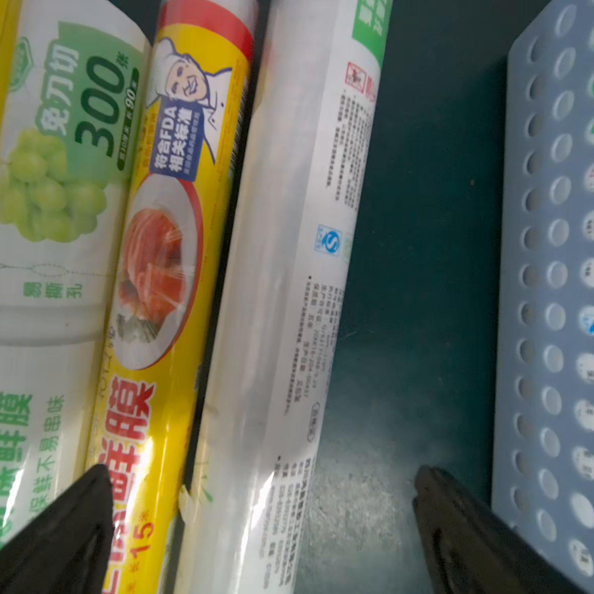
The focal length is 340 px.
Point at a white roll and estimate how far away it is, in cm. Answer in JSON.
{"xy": [245, 503], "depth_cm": 11.9}
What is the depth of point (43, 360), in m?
0.122
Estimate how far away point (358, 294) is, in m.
0.166
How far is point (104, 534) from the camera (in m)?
0.087
